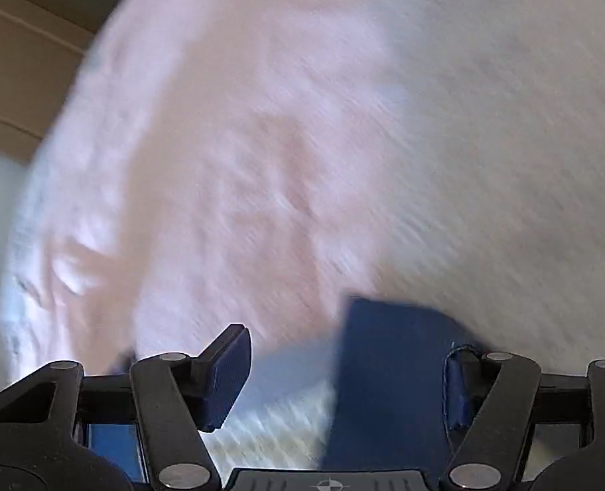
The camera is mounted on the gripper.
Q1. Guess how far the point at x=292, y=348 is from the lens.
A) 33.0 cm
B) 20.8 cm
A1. B) 20.8 cm

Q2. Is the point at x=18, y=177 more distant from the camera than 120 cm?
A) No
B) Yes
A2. B) Yes

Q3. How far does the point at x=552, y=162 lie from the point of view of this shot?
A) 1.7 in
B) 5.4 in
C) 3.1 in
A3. B) 5.4 in

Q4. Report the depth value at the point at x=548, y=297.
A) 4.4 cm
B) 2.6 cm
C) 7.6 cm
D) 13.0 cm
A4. D) 13.0 cm

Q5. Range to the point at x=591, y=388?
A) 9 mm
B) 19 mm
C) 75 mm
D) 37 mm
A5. C) 75 mm

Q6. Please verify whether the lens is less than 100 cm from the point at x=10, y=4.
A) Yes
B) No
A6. B) No

